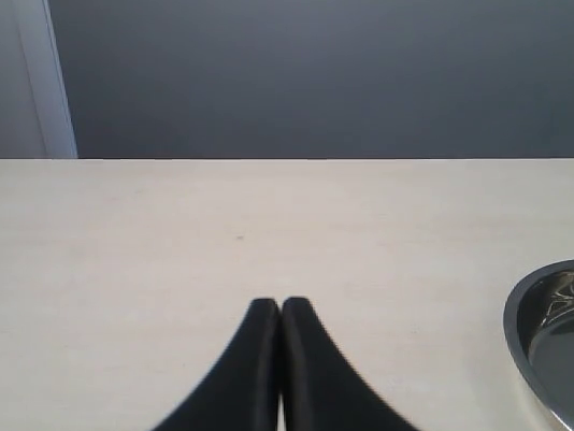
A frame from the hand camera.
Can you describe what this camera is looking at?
A pale, mostly bare surface stretches out in front of a dark grey backdrop. Two dark, pointed gripper fingers reach in from the bottom, and part of a dark, rounded container shows at the right edge.
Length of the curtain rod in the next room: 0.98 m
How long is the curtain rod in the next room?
0.98 m
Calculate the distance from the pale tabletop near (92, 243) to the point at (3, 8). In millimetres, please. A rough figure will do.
I get 512 mm.
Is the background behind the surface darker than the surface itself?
Yes, it's darker.
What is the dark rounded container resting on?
The dark rounded container is on the pale surface.
